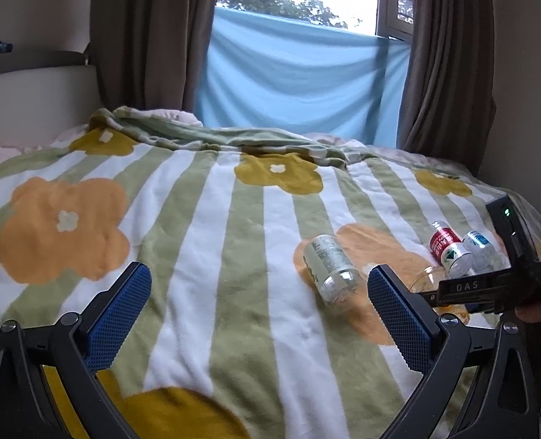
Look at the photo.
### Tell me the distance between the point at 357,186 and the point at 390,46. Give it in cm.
96.5 cm.

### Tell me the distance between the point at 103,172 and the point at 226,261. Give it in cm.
35.4 cm.

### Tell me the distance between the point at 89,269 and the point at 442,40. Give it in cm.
153.8 cm.

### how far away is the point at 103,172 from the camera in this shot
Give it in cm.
48.0 cm.

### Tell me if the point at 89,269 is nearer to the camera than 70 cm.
Yes.

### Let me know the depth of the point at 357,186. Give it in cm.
69.0 cm.

